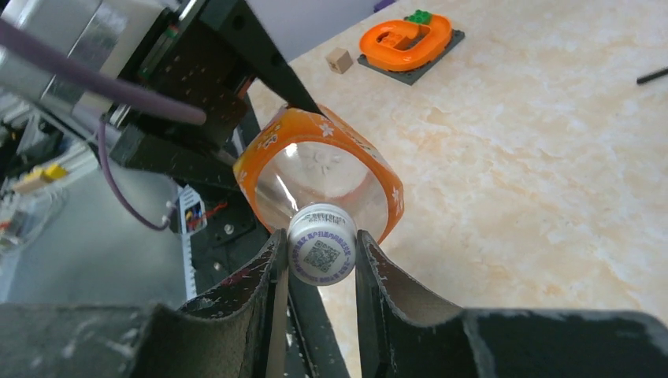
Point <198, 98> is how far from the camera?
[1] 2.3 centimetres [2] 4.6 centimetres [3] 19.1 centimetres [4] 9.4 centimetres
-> [3]
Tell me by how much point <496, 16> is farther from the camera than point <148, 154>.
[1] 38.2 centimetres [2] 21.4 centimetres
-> [1]
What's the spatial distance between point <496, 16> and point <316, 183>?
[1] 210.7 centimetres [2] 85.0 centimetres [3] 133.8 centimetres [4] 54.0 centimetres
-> [4]
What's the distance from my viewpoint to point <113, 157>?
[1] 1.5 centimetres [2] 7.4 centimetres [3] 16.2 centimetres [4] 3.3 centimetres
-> [3]
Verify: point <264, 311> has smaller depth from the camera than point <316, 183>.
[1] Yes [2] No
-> [1]
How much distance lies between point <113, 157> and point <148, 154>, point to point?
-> 1.5 centimetres
